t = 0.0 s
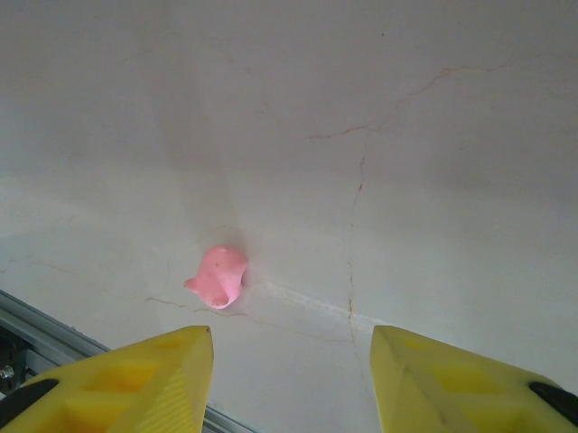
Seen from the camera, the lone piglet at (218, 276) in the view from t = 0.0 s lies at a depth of 232 millimeters.
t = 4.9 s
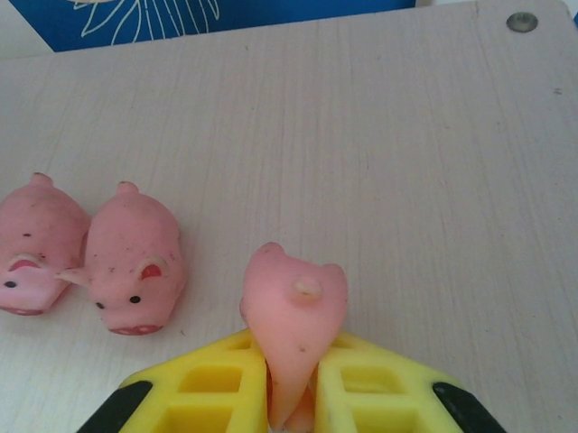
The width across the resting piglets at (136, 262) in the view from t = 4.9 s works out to 35 millimeters.
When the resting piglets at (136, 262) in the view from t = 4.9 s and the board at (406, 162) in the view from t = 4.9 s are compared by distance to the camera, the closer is the resting piglets.
